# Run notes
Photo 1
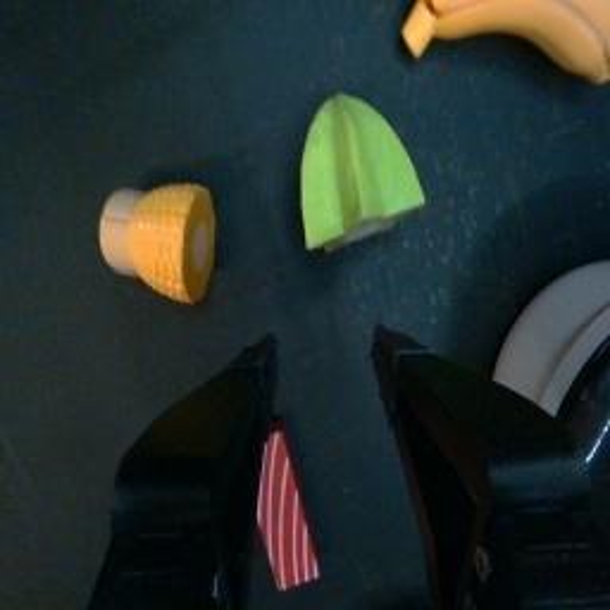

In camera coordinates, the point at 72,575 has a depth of 21 cm.
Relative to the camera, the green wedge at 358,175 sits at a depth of 14 cm.
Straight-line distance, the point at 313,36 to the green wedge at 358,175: 6 cm.
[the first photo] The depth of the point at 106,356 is 19 cm.
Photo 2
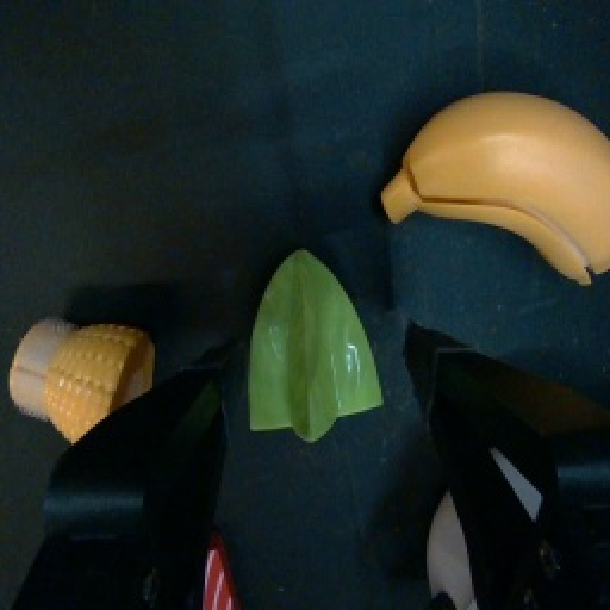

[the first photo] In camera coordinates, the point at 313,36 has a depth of 17 cm.
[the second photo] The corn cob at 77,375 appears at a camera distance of 13 cm.
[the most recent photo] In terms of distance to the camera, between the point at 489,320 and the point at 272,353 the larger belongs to the point at 489,320.
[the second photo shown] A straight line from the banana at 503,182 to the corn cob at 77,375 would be 16 cm long.
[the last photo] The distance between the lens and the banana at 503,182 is 13 cm.
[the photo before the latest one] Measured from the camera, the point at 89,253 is 18 cm away.
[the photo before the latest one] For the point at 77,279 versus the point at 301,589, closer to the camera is the point at 77,279.
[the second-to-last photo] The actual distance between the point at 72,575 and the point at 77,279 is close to 13 cm.
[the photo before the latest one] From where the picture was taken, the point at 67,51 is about 17 cm away.
